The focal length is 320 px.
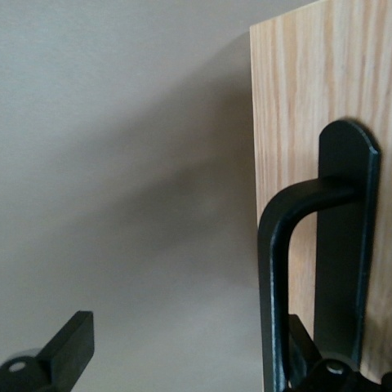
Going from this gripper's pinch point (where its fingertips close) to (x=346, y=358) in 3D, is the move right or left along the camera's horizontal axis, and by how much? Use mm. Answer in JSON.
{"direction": "right", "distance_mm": 74}

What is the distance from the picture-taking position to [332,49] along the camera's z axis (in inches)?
5.15

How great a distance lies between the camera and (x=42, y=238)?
1.126 ft

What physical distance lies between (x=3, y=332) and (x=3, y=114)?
9.73 inches

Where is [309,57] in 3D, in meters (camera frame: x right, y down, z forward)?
(0.053, -0.064, 0.146)

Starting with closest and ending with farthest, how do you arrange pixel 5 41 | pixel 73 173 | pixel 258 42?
pixel 258 42
pixel 5 41
pixel 73 173

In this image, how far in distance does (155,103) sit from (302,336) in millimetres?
268

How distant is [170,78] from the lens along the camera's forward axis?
1.052ft

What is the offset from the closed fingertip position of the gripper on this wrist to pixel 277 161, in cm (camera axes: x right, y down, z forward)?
(5.5, -7.5, 2.4)

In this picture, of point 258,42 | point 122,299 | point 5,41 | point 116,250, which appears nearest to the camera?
point 258,42

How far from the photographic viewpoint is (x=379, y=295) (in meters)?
0.120

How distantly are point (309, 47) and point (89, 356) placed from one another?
175mm

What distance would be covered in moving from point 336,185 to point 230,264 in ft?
1.023

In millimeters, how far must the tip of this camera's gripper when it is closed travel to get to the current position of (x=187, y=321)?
300

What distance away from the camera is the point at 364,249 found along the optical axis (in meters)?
0.122

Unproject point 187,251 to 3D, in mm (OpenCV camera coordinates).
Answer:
(-11, 70, 398)

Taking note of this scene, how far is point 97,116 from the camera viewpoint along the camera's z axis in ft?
1.037

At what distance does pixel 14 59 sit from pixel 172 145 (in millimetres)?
161

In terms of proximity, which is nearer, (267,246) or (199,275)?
(267,246)

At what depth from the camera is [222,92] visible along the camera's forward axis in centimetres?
34.0

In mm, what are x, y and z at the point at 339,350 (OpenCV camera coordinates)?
(67, 72, 145)

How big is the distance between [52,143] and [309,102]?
25.4 centimetres

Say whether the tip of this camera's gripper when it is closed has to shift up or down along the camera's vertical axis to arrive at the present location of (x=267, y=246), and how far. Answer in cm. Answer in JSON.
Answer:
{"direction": "up", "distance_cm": 3.4}

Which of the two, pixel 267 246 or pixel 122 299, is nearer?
pixel 267 246

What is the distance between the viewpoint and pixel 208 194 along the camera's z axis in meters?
0.378

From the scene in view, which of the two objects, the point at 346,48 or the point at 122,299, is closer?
the point at 346,48

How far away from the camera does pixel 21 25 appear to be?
0.275 metres
